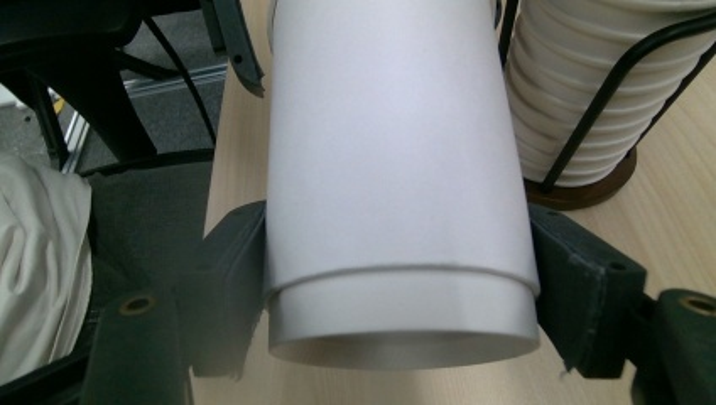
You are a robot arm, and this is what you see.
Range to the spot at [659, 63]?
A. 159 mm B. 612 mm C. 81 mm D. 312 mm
A
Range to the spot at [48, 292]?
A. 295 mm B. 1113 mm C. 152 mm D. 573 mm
A
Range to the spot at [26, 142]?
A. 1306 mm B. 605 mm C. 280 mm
A
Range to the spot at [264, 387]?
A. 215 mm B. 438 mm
A
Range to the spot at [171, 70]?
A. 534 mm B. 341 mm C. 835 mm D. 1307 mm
D
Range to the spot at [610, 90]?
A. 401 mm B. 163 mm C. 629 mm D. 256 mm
B
